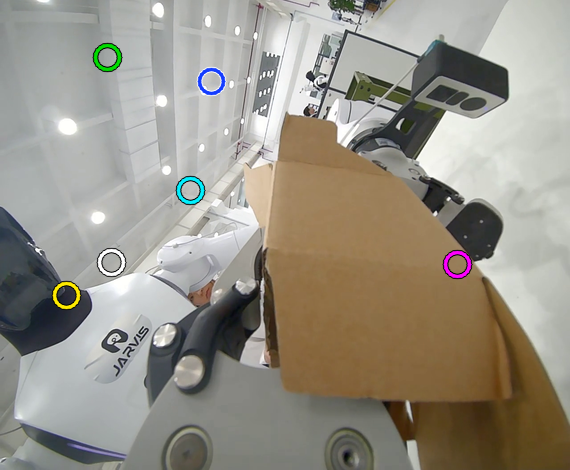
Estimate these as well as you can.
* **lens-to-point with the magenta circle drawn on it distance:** 0.07 m
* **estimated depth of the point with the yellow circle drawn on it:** 0.35 m
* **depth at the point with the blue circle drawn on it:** 5.03 m
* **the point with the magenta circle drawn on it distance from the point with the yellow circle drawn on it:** 0.55 m
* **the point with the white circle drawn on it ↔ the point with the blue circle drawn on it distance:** 4.73 m
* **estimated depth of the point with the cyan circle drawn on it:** 5.88 m
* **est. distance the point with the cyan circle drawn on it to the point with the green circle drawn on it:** 3.26 m
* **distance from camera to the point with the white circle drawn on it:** 4.22 m
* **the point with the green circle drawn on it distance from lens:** 3.24 m
